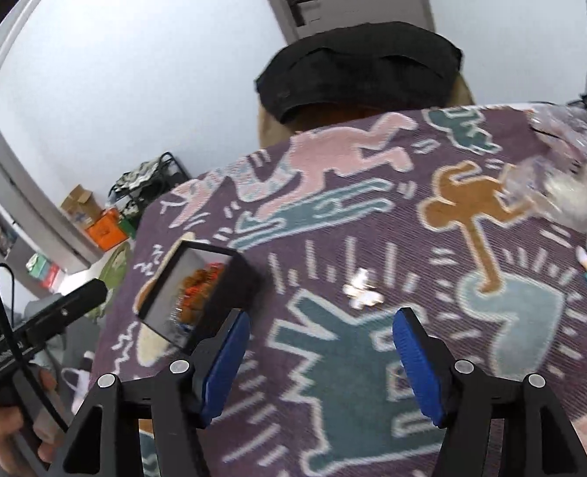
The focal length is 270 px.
<question>Pixel (97, 319) and pixel (410, 84): which one is nearer to the camera?</question>
<answer>Pixel (410, 84)</answer>
<question>Pixel (301, 368) and pixel (488, 188): which one is nearer to the camera?</question>
<answer>Pixel (301, 368)</answer>
<question>Pixel (203, 88) and pixel (342, 474): which one is nearer to the camera?</question>
<answer>Pixel (342, 474)</answer>
